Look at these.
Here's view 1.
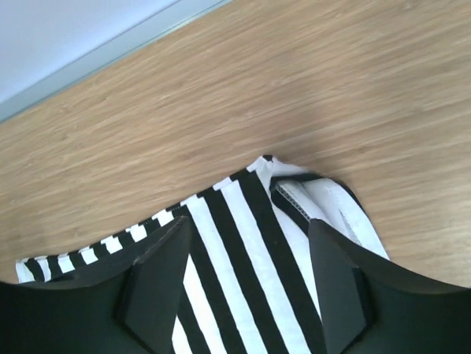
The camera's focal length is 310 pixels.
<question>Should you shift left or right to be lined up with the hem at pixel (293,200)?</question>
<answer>right</answer>
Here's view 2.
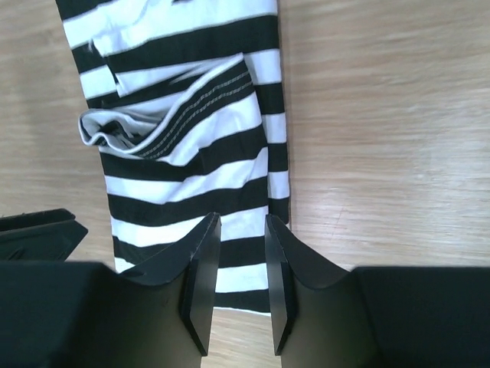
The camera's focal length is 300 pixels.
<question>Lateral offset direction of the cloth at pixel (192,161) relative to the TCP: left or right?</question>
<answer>left</answer>
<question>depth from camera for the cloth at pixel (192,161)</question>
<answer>0.209 metres</answer>
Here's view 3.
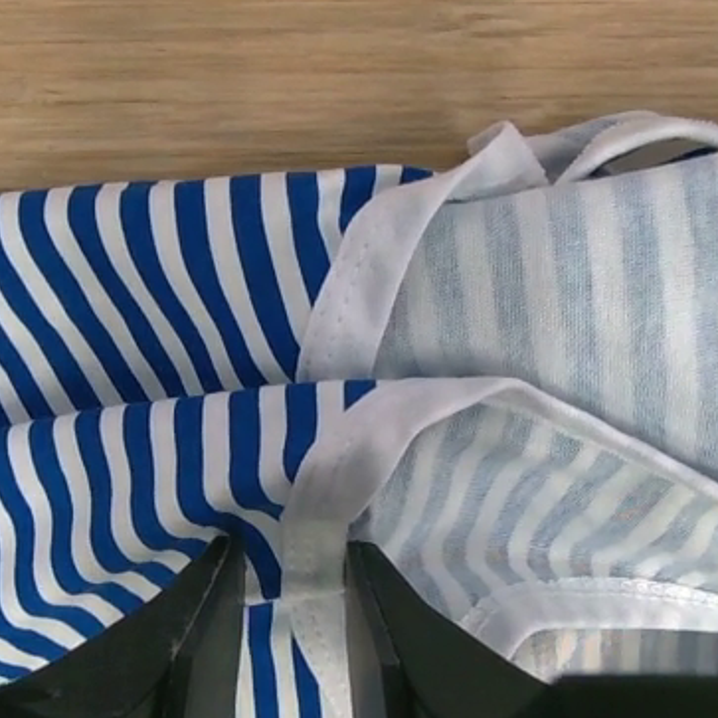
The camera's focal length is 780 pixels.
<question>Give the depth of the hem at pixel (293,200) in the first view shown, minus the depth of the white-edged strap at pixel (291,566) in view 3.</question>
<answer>0.100 metres</answer>
